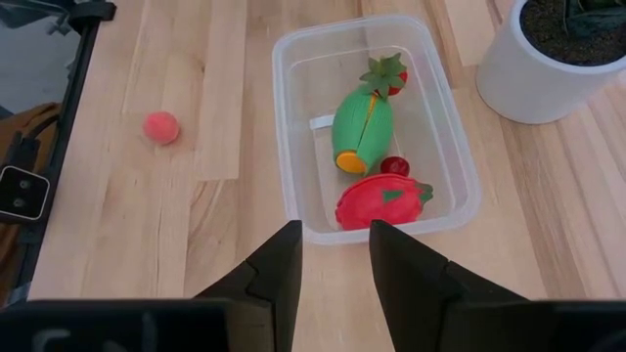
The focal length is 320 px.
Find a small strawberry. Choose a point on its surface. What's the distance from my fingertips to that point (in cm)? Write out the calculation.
Where the fingertips would meet: pixel (343, 232), depth ≈ 10.9 cm
Small strawberry: pixel (385, 78), depth ≈ 26.4 cm
Ahead = object depth - fingertip depth = 26.4 - 10.9 = 15.5 cm
Right of the fingertips ≈ 5.1 cm
Down from the fingertips ≈ -10.2 cm
Distance = √(ahead² + right² + down²) = √(15.5² + 5.1² + (-10.2)²) = 19.2 cm
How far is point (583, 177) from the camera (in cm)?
27.5
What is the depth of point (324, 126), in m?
0.315
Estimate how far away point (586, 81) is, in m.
0.237
